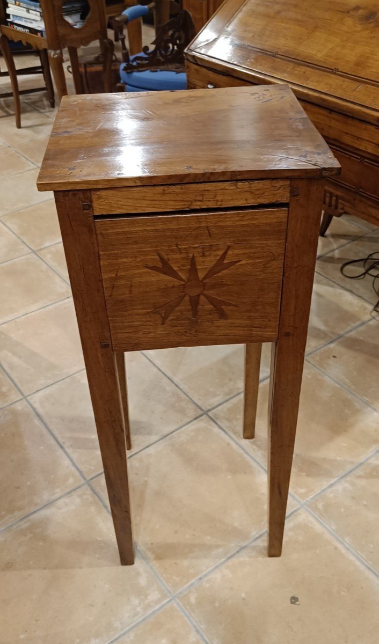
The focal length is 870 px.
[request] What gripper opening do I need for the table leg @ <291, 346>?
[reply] 0.05 m
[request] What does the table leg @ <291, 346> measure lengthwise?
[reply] 0.64 m end to end.
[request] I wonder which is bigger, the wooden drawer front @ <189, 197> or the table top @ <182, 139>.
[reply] The table top.
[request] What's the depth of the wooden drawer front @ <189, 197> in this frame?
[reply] The depth is 1.31 m.
